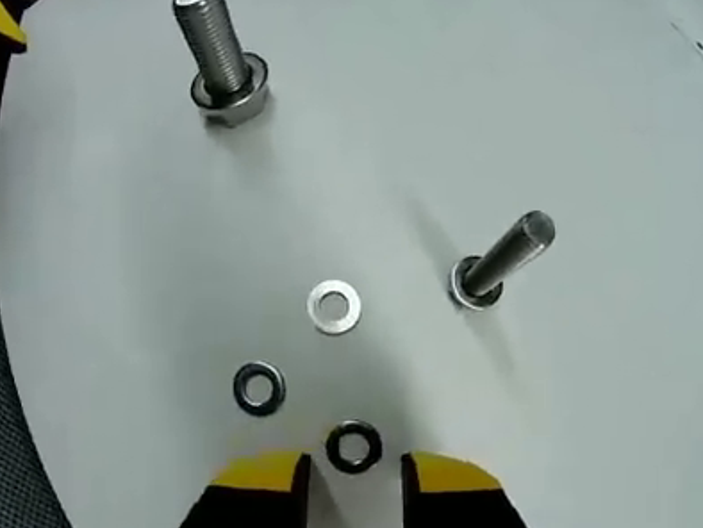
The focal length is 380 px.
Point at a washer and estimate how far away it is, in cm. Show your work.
Position in the image: (334, 286)
Edge pixels: (307, 307), (361, 307)
Span in the image = 361 − 307 = 54 px
Physical span ≈ 1.9 cm
Distance = focal length × physical span / span in the image = 380 × 1.9 / 54 = 13.4 cm
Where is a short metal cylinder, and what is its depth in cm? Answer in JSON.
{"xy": [198, 4], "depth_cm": 9.5}
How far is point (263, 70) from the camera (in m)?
0.14
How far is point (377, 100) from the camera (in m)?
0.16
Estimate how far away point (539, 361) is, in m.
0.13
